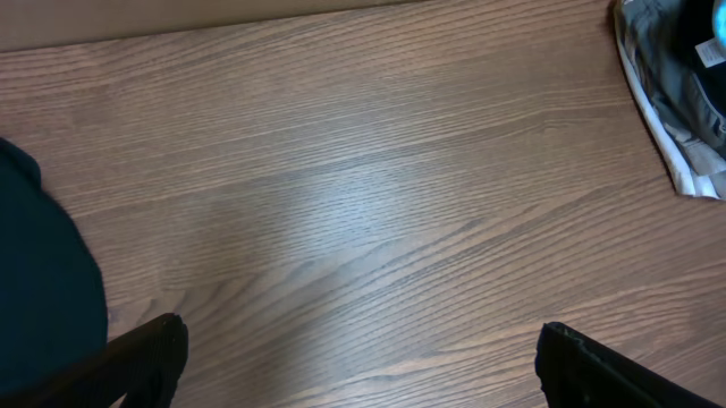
Distance from the fingertips to the black garment at (53,321): 35.0 centimetres.
